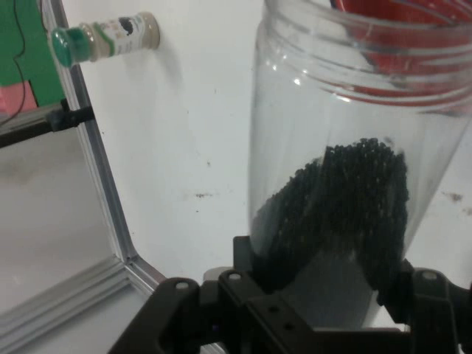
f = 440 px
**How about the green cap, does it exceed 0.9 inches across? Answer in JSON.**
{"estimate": true}

